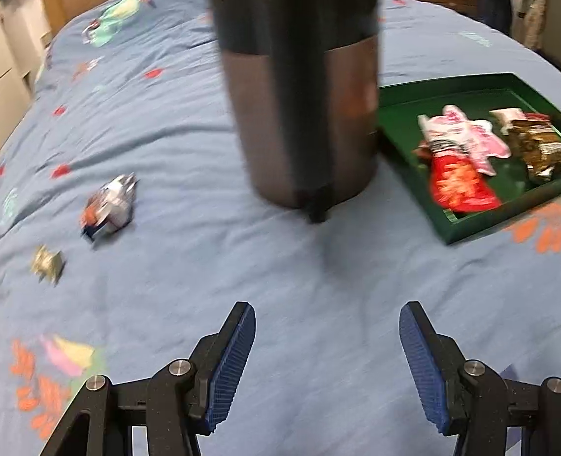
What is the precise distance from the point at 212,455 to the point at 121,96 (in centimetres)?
61.6

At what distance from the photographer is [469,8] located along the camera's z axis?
1.215m

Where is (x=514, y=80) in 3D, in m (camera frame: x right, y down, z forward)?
(0.371, -0.249, 0.341)

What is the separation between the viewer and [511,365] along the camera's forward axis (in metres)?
0.161

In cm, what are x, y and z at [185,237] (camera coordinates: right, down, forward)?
(-9.3, 0.9, 28.4)

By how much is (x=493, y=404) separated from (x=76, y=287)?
0.359 m

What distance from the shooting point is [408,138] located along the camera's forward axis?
0.319 meters

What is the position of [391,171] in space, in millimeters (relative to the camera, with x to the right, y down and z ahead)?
(115, -59, 298)

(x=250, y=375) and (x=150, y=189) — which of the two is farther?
(x=150, y=189)

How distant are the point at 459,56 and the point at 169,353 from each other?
0.644 m

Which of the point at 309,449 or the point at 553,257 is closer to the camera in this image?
the point at 309,449

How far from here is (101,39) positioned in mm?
891

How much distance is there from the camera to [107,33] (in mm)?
888

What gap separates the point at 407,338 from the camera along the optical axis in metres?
0.105

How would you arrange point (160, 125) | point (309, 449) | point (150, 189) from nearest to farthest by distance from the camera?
point (309, 449), point (150, 189), point (160, 125)

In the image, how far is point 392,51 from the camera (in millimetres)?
464

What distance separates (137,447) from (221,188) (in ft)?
0.865

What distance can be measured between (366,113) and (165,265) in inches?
8.81

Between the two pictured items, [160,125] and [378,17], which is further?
[160,125]

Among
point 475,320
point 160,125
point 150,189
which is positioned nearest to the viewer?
point 475,320

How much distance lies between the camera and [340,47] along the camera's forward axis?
17.0cm

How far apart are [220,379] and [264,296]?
15.8 cm

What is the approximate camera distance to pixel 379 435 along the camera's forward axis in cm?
16.1
